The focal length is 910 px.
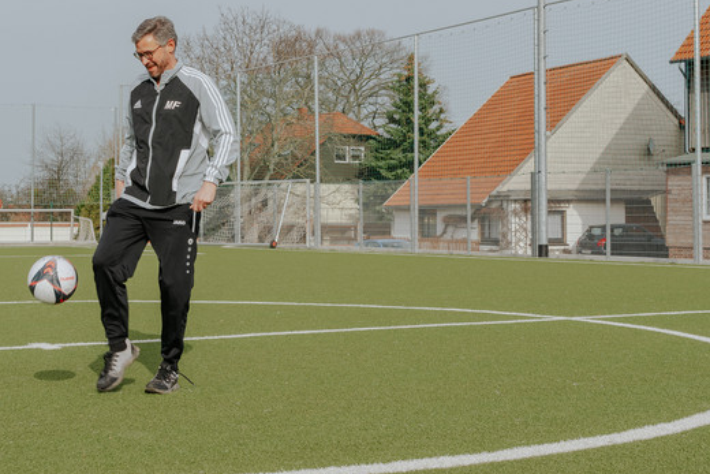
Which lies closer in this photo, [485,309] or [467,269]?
[485,309]

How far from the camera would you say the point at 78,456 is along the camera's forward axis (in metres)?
3.11

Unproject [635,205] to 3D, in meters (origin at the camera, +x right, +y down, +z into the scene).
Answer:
(5.19, -0.58, 17.29)

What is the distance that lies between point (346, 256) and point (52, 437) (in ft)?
51.3

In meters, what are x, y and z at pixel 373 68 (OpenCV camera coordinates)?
(0.54, -5.03, 27.37)

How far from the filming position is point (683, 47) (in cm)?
1682

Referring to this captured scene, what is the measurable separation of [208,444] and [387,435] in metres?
0.68

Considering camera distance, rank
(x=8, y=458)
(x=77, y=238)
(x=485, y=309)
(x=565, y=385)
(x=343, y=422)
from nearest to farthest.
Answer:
1. (x=8, y=458)
2. (x=343, y=422)
3. (x=565, y=385)
4. (x=485, y=309)
5. (x=77, y=238)

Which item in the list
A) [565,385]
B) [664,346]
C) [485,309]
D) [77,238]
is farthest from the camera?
[77,238]

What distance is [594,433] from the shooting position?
3503mm

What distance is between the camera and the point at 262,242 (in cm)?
2462

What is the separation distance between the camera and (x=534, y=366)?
4989 millimetres

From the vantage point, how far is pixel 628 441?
3.37m

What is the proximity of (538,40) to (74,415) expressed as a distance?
1639 cm

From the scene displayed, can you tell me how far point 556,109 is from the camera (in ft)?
66.3

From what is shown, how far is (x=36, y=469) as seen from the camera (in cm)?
293

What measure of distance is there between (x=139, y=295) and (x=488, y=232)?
11.3 metres

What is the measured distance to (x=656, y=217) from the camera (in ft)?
54.9

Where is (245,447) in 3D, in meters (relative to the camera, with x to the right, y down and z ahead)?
(-0.40, 0.76, 3.26)

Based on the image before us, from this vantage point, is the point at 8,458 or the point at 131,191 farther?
the point at 131,191

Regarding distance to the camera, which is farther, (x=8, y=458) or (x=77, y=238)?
(x=77, y=238)

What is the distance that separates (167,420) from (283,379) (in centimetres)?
97

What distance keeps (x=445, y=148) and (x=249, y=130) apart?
9364 millimetres
